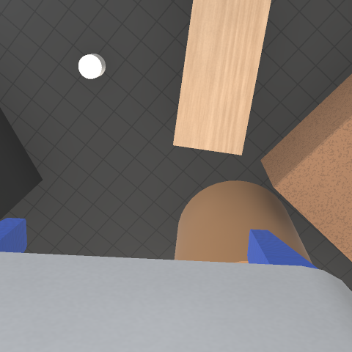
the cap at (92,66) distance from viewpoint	27.9 centimeters.
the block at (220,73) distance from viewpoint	23.5 centimeters.
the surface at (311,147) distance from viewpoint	24.8 centimeters.
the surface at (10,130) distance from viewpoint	30.1 centimeters.
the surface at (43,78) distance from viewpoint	29.5 centimeters.
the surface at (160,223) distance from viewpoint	32.2 centimeters.
